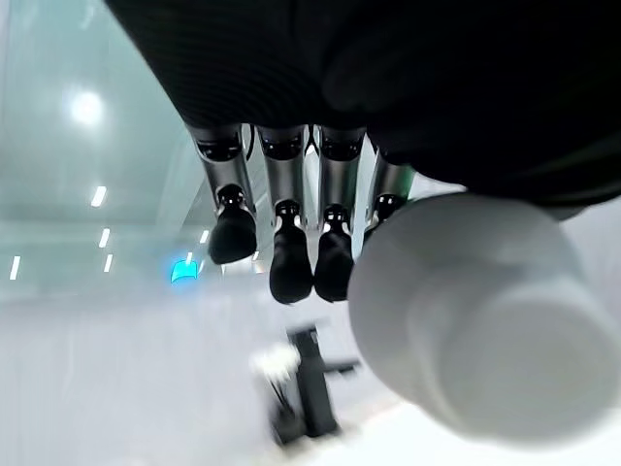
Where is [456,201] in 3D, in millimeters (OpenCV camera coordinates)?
(37, -13, 79)

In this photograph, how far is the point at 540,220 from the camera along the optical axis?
0.241 ft

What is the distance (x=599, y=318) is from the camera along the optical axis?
62 mm

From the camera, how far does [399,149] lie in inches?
2.96

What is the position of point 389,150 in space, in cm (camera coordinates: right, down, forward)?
(2.0, -2.7, 8.1)

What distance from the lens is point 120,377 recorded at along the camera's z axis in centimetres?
43.2

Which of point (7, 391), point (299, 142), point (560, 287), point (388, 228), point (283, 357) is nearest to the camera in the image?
point (560, 287)

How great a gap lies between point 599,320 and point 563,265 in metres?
0.013

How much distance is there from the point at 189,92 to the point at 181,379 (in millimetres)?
495

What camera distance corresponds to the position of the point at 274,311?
575mm

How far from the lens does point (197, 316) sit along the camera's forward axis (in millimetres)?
506

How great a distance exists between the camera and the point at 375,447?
1.522 feet

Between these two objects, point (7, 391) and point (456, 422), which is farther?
point (7, 391)

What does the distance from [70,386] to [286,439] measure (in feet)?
1.046

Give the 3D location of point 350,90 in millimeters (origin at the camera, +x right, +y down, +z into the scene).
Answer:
(7, -32, 61)

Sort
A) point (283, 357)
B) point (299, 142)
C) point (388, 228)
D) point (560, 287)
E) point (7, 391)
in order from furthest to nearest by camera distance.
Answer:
point (283, 357)
point (7, 391)
point (299, 142)
point (388, 228)
point (560, 287)

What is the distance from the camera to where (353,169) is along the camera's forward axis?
0.134 metres

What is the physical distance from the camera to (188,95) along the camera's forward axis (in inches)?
2.87

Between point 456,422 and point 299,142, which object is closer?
point 456,422

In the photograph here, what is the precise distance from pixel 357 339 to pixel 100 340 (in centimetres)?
48.1

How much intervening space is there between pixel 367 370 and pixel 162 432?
38.7cm

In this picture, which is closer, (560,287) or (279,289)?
(560,287)

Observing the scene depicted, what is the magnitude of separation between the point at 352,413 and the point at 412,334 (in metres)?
0.566
